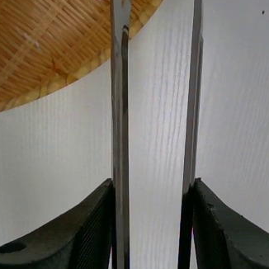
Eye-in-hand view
[request] The leaf-shaped woven dish at [28, 28] is to the right of the end effector, true? (Y/N)
[reply] N
[request] How far ahead of the fingertips, along the gripper's axis, is the leaf-shaped woven dish at [28, 28]?
[reply] Still 13.5 cm.
